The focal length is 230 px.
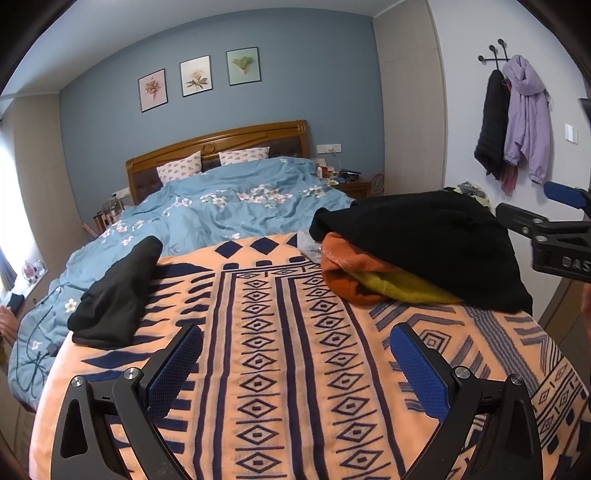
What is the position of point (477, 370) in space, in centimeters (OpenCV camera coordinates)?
(22.8, 14.2, 19.2)

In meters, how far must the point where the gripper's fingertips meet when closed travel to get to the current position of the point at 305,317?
0.19

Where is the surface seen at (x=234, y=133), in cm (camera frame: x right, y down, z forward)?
(-53.1, -106.4, 169.0)

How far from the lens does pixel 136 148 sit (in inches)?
61.85

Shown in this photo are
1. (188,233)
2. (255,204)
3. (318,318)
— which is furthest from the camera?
(255,204)

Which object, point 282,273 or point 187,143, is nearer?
point 282,273

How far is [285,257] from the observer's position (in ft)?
1.47

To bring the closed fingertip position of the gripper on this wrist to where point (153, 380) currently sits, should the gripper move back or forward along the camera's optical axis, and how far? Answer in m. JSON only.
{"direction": "back", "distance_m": 0.068}

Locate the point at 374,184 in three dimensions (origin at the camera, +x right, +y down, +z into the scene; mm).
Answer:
(824, -781, 2224)

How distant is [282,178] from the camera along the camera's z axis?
4.572 feet

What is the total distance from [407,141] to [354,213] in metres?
1.90

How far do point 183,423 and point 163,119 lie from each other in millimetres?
2234

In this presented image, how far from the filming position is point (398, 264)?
0.29 m

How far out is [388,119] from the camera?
180.5 centimetres

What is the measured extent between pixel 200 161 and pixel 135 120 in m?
0.87

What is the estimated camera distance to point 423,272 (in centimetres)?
28.6

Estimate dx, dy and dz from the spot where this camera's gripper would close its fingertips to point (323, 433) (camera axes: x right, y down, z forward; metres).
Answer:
(0.026, 0.135, 0.041)

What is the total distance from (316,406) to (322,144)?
2137 millimetres

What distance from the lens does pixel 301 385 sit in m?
0.22

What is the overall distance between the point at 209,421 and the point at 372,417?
0.559 feet

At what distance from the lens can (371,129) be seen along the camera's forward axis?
6.341 feet

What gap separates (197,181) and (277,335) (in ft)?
4.55

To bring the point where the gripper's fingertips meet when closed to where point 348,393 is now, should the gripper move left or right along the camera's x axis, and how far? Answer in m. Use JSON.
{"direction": "right", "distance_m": 0.055}

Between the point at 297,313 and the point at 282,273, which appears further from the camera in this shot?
the point at 282,273

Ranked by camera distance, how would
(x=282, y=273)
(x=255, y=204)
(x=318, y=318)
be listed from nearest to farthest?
(x=318, y=318), (x=282, y=273), (x=255, y=204)

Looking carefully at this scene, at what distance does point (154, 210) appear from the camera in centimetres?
128.0

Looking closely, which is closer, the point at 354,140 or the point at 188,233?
the point at 188,233
